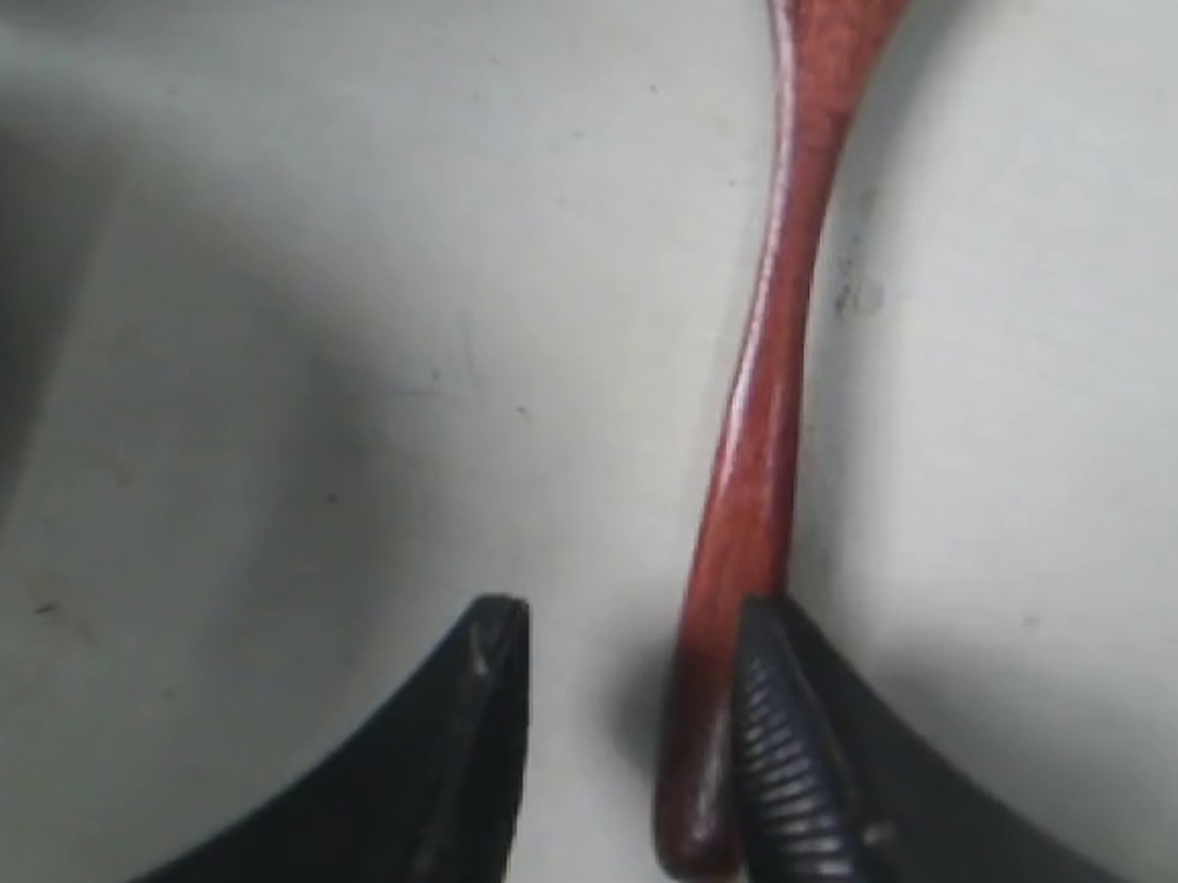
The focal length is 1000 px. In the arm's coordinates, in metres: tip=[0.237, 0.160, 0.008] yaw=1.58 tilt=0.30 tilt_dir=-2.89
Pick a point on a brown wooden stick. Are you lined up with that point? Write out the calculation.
Brown wooden stick: at (837, 3)
Going straight down, the gripper lands at: (646, 619)
Error right in the picture ≈ 0.023 m
Error up in the picture ≈ 0.081 m
Picture right, in the arm's axes = (cos(yaw), sin(yaw)) = (cos(1.58), sin(1.58)) = (-0.009, 1.000)
Picture up, in the arm's axes = (-sin(yaw), cos(yaw)) = (-1.000, -0.009)
Move = error right × picture right + error up × picture up = 0.023 × (-0.009, 1.000) + 0.081 × (-1.000, -0.009) = (-0.081, 0.022) m
Target = tip + move = (0.237, 0.160) + (-0.081, 0.022) = (0.156, 0.182) m
Distance to move = √((-0.081)² + 0.022²) = 0.084 m
Lined up (within 0.02 m)? 0.084 ≥ 0.02, so no
